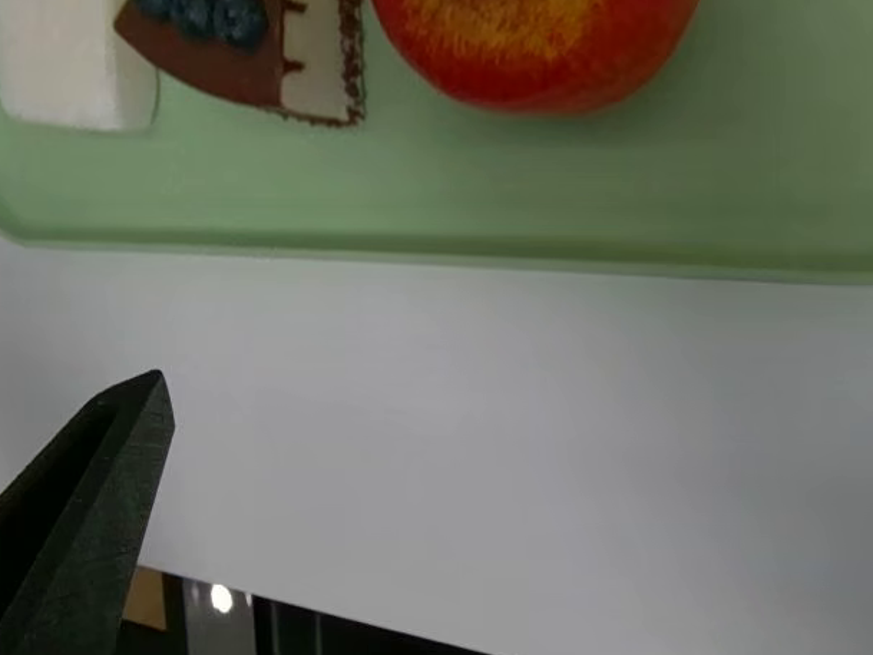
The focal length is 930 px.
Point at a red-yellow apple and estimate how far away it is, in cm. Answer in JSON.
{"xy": [535, 9], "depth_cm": 20.3}
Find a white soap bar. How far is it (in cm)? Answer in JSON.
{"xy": [76, 80], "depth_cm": 32.5}
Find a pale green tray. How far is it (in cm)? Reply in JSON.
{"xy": [810, 159], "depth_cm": 24.5}
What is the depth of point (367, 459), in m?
0.342
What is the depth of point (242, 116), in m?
0.327
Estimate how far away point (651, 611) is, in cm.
30.2
